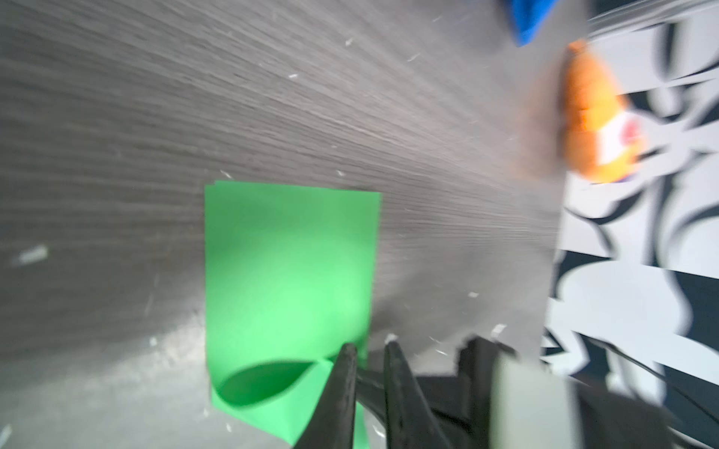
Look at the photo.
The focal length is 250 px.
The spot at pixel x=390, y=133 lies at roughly 6.9 inches from the camera.
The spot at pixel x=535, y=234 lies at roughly 17.1 inches from the camera.
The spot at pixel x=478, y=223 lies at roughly 11.0 inches from the camera.
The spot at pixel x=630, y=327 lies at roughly 19.4 inches from the camera.
